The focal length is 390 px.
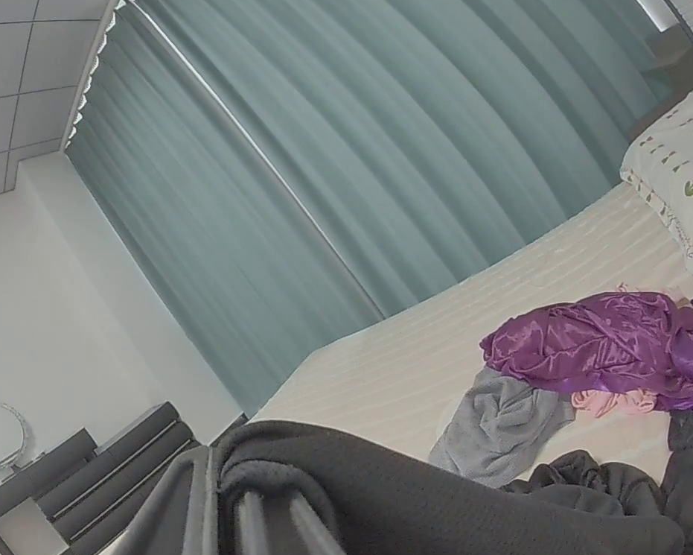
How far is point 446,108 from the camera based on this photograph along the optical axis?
1543 mm

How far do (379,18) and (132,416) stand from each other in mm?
3051

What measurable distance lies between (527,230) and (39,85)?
3.07 m

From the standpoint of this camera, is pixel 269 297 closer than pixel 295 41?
No

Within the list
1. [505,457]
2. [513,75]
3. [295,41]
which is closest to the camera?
[505,457]

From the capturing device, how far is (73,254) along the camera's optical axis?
8.079ft

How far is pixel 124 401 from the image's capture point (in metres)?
2.60

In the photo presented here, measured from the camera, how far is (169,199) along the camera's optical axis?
7.835ft

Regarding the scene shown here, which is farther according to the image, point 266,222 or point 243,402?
point 243,402

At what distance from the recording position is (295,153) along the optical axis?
1888mm

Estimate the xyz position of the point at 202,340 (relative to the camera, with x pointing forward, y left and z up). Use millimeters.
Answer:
(2870, 1109, -508)

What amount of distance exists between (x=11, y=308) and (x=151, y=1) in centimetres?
249.4

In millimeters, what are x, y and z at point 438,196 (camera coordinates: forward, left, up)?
(1718, -408, 345)

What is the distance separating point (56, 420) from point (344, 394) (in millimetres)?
2358

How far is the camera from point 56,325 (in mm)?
2434

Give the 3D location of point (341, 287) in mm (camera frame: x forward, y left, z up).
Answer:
(2120, 25, -57)

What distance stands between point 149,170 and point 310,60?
1.41m

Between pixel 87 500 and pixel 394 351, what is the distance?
7.114ft

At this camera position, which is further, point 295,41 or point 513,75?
point 295,41

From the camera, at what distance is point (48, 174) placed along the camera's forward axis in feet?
8.22

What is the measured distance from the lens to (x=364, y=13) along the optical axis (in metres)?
1.47

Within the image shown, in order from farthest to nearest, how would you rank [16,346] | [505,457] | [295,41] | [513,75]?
1. [16,346]
2. [295,41]
3. [513,75]
4. [505,457]

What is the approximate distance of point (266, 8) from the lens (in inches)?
62.87
